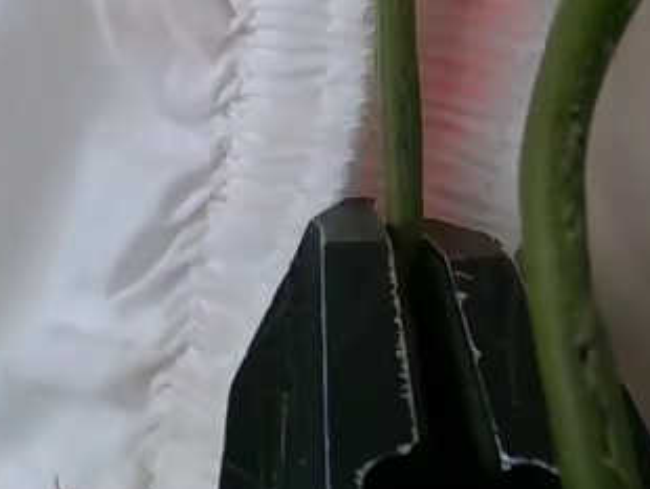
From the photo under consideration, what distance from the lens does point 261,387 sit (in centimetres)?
6.6

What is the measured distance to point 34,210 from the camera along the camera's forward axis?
161mm

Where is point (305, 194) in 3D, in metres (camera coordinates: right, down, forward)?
(-0.002, -0.006, 0.102)

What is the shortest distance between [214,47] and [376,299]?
6.7 cm

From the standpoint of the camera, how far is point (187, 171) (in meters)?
0.12

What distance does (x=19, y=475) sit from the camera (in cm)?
15.3

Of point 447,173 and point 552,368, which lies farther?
point 447,173

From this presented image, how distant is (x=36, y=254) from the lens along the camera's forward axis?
160mm

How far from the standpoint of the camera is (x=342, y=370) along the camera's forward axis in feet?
0.20

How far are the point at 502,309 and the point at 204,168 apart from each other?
0.213 feet

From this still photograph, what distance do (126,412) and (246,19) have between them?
6.1cm

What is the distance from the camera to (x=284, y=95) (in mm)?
104

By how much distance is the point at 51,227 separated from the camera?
0.514 ft

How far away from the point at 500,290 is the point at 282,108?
0.05 metres

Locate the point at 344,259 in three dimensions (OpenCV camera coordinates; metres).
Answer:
(0.002, 0.001, 0.072)

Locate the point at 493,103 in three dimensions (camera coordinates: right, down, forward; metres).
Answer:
(0.021, -0.017, 0.101)

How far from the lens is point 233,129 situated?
109mm

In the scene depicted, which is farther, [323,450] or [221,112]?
[221,112]
